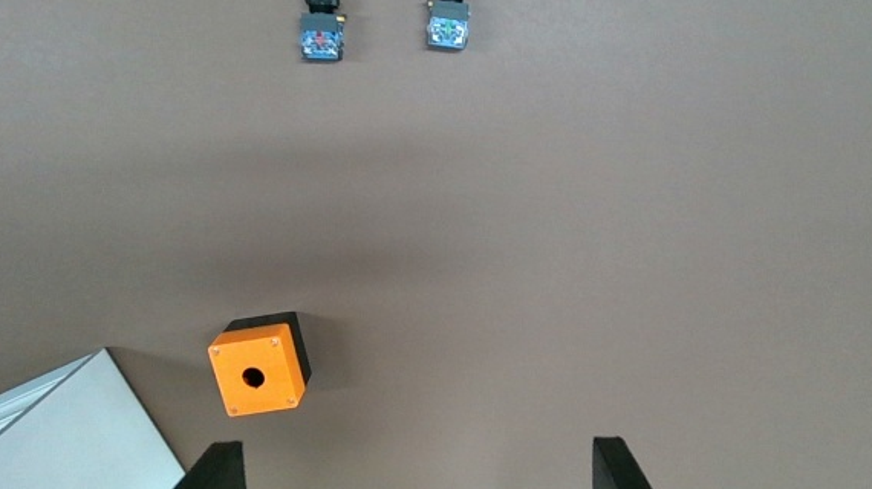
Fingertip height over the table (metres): 0.436
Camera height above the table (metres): 0.578
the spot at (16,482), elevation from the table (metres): 0.181
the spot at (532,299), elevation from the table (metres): 0.000
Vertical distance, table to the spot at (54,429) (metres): 0.121
